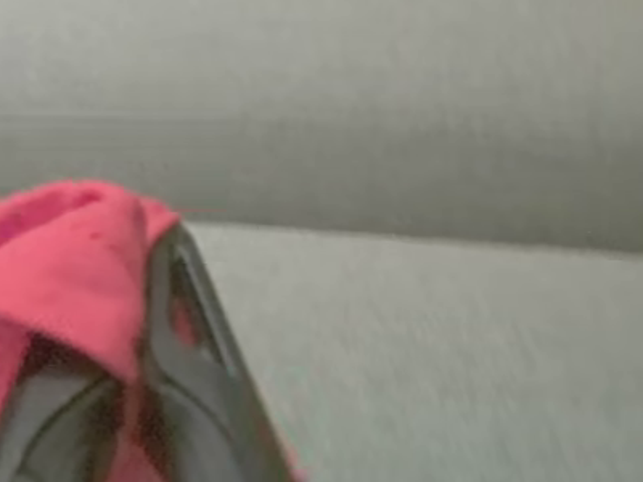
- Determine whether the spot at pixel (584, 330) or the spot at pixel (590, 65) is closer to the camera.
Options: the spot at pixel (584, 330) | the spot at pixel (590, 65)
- the spot at pixel (584, 330)
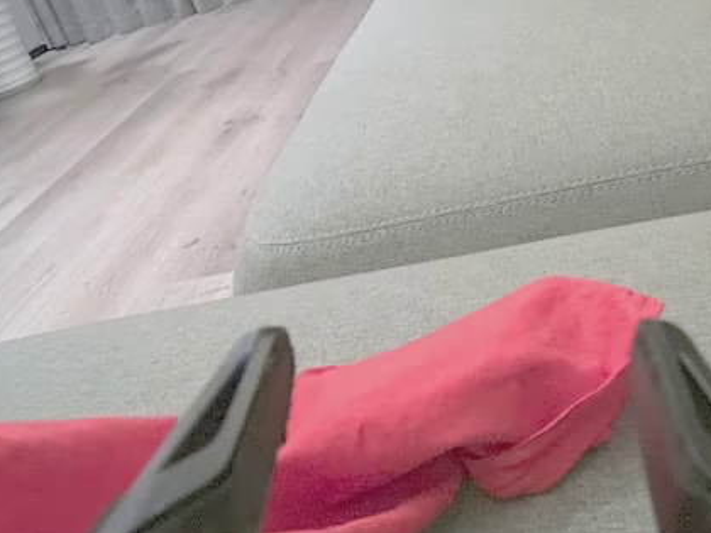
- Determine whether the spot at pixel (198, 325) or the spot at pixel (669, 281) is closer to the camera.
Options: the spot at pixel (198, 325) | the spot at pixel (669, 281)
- the spot at pixel (669, 281)
